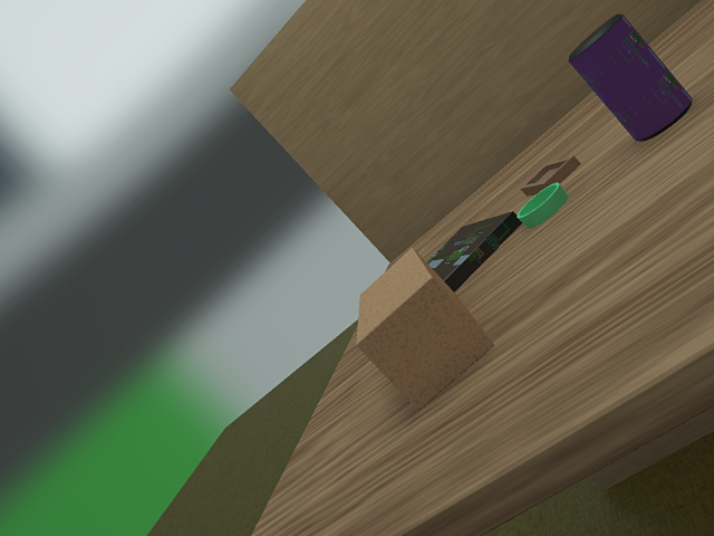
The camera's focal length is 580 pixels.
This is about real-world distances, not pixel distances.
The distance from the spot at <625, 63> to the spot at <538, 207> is 17 centimeters.
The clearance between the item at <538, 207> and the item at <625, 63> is 9 centimeters.
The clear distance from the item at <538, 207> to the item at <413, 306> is 12 centimeters.
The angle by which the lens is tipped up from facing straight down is 84°.
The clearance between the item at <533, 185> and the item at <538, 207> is 4 centimeters.
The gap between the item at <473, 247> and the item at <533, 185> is 6 centimeters.
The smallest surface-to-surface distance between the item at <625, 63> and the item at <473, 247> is 16 centimeters.
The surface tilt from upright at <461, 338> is 0°.
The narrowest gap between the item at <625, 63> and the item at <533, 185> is 10 centimeters.
